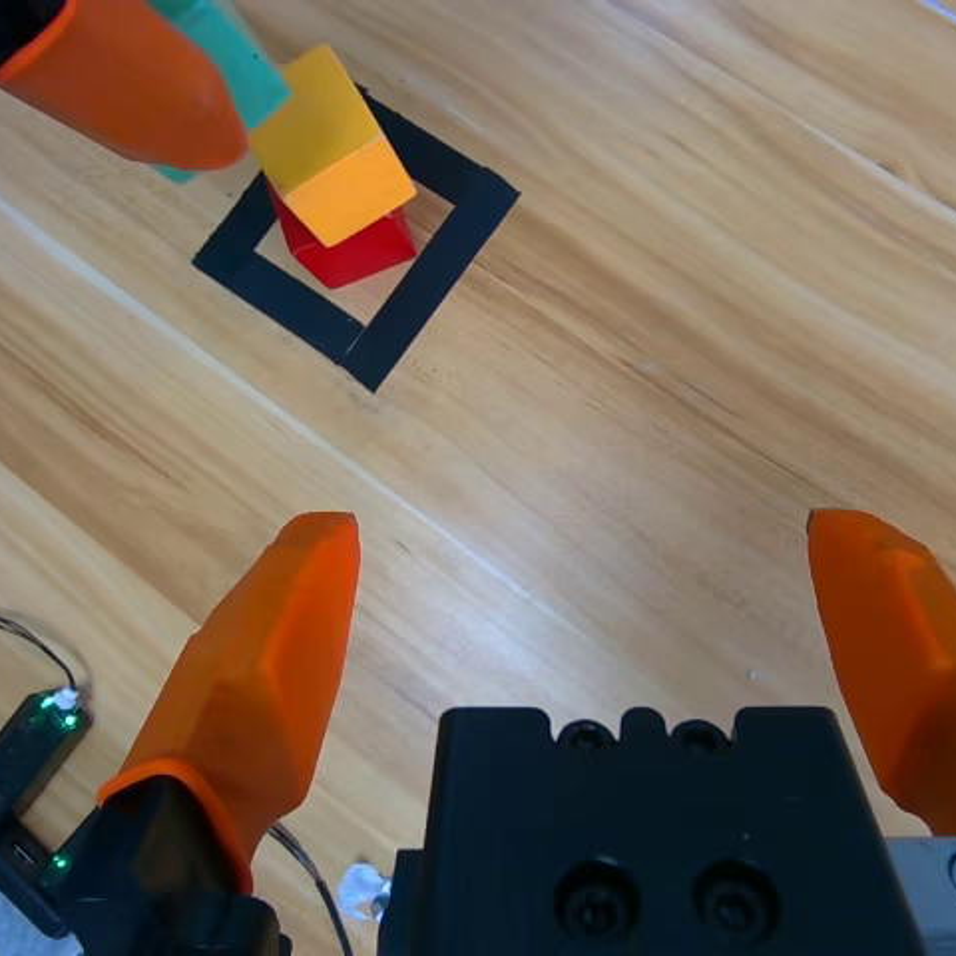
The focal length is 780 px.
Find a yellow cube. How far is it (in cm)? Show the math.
Position in the image: (321, 148)
Endpoints: (269, 180), (374, 117)
Size in the image = sqrt((374 - 269)^2 + (180 - 117)^2) = 122 px
Real size: about 3.8 cm
Depth = focal length * real size / size in the image = 780 * 3.8 / 122 = 24.3 cm
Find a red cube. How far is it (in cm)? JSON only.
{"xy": [383, 247], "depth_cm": 30.8}
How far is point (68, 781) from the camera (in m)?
0.318
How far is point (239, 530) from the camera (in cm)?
32.1
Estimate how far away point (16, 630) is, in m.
0.327
